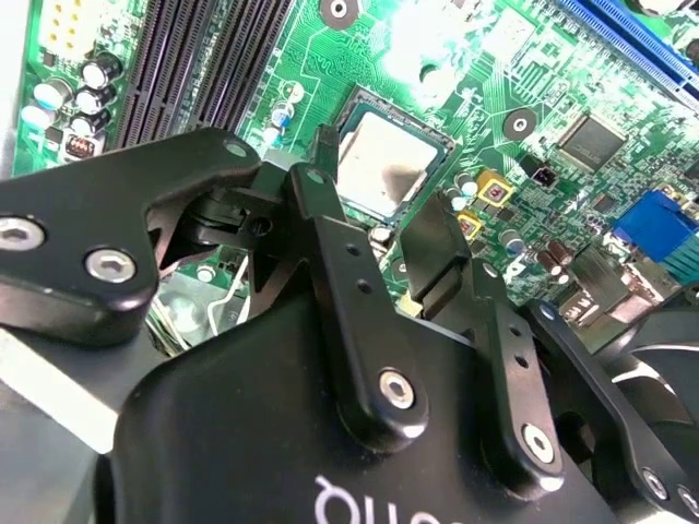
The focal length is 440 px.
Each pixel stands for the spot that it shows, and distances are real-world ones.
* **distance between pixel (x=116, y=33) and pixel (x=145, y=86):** 1.7 centimetres
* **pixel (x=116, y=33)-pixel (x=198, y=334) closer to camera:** pixel (x=116, y=33)
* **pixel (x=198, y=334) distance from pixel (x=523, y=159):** 16.6 centimetres
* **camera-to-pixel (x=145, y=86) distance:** 13.8 centimetres
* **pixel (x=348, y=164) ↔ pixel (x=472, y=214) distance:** 5.6 centimetres
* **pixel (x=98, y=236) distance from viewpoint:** 6.6 centimetres
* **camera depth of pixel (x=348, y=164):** 15.7 centimetres
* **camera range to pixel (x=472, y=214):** 17.7 centimetres
